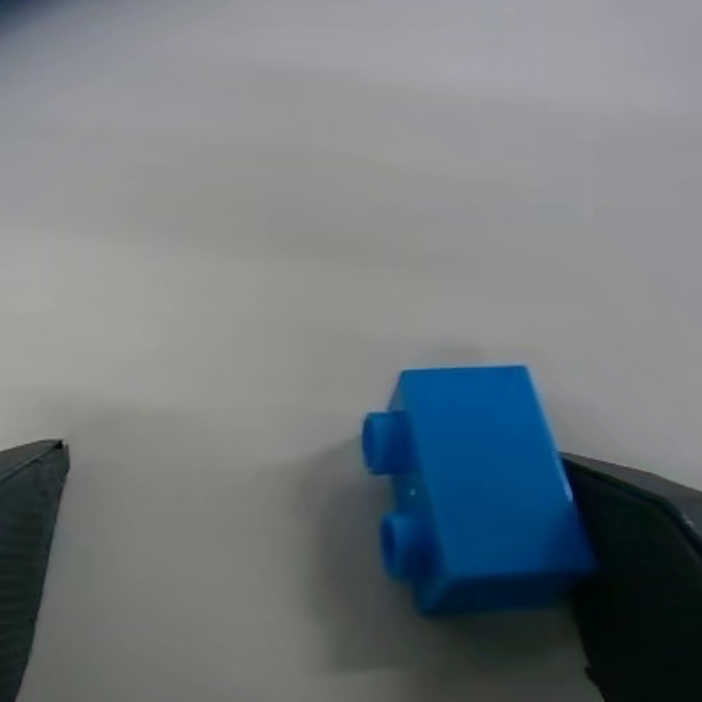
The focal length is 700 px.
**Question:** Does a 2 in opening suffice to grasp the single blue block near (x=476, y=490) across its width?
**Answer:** yes

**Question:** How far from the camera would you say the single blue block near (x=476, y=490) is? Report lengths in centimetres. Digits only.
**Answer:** 8.8

